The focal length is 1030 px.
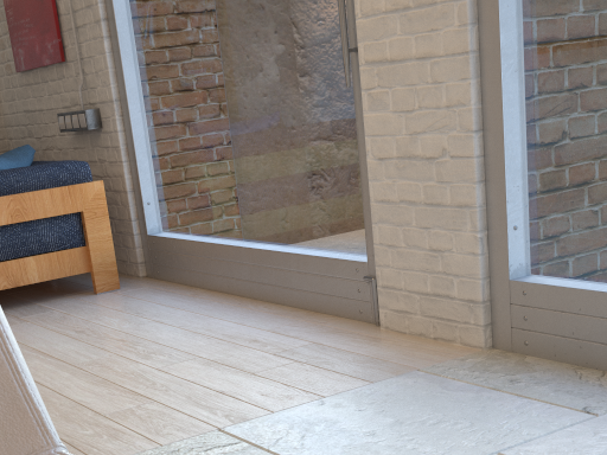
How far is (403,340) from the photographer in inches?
139

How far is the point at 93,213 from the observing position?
5055 mm

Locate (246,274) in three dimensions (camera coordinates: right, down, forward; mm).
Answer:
(-250, 203, 4548)

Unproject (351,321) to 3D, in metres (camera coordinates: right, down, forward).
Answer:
(0.18, 0.35, 3.89)

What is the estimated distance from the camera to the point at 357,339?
361cm

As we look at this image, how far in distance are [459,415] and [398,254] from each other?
983 millimetres

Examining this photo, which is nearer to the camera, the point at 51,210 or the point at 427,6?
the point at 427,6

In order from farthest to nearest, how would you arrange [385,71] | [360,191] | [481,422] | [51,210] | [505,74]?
1. [51,210]
2. [360,191]
3. [385,71]
4. [505,74]
5. [481,422]

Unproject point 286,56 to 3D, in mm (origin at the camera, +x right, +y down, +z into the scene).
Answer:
(-70, -633, 4139)

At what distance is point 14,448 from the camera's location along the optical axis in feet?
3.63

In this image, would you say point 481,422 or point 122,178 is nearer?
point 481,422

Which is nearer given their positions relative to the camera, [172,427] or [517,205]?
[172,427]

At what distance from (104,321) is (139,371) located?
962 millimetres

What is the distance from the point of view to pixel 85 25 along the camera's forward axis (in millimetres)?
5406

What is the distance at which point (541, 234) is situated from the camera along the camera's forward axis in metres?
3.16

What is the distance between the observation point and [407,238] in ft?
11.6

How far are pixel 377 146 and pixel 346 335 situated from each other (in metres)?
0.65

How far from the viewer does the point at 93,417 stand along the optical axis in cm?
300

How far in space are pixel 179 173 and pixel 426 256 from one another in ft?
6.26

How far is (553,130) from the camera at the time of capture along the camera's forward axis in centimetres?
307

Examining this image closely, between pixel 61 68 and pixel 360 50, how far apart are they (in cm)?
267

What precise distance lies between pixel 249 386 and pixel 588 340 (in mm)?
1003

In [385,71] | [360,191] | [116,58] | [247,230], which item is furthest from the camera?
[116,58]
